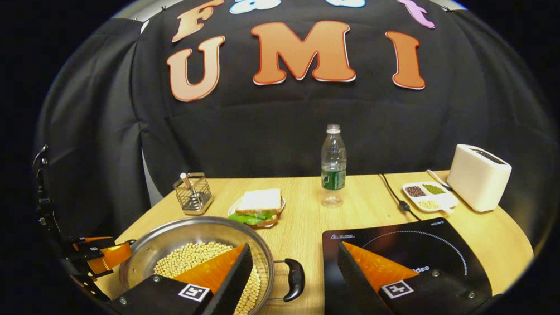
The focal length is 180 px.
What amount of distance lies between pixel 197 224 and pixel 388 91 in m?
0.74

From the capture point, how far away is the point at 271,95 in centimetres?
60.3

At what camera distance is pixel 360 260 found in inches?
3.91

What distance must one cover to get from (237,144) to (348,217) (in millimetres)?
507

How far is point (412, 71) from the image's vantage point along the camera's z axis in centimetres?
46.2

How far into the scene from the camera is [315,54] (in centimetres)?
51.9

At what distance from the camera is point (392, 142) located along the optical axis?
23.12 inches

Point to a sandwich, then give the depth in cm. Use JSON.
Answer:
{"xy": [260, 202], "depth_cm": 42.7}

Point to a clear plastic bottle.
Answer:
(332, 166)

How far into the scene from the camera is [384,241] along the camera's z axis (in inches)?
9.15

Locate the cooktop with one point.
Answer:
(435,244)

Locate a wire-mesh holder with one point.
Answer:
(192, 194)

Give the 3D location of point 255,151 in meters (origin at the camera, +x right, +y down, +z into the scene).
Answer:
(-0.097, -0.028, 0.693)

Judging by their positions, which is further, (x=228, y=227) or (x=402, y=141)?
(x=402, y=141)

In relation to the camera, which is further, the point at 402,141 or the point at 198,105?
the point at 198,105

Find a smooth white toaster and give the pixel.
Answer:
[479,178]

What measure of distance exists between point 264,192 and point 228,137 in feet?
1.08

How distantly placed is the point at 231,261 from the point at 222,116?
2.113ft

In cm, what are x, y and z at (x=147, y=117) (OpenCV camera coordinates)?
(-66.6, -24.3, 68.1)

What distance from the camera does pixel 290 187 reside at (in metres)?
0.58

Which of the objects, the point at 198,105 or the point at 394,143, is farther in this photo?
the point at 198,105

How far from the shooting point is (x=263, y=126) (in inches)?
25.67
